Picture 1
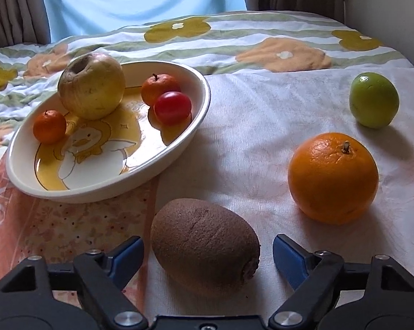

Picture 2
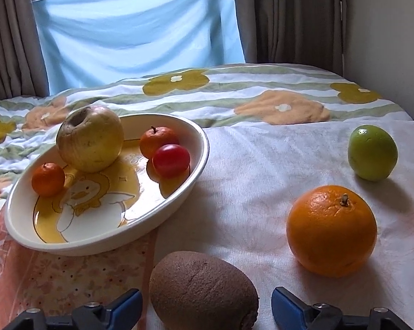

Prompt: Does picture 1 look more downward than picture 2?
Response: yes

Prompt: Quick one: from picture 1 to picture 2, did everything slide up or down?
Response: down

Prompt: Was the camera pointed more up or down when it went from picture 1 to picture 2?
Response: up

